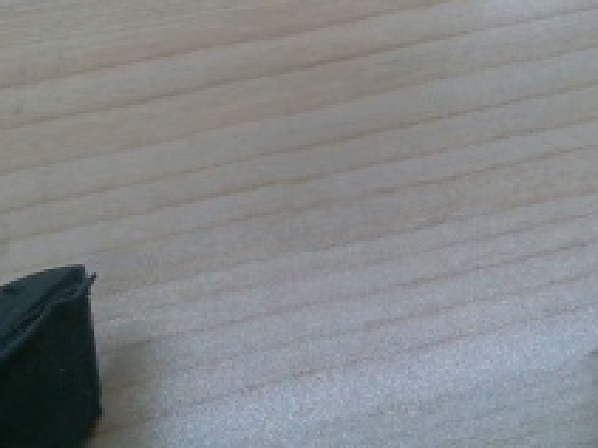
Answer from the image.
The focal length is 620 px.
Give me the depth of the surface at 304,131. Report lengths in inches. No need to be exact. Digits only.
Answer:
5
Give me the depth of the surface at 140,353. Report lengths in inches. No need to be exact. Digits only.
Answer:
4
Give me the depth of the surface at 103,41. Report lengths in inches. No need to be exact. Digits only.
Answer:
5
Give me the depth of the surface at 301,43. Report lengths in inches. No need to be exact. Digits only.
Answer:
5
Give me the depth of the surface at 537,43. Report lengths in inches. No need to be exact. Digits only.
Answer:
5
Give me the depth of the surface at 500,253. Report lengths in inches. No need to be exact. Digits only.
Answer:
4
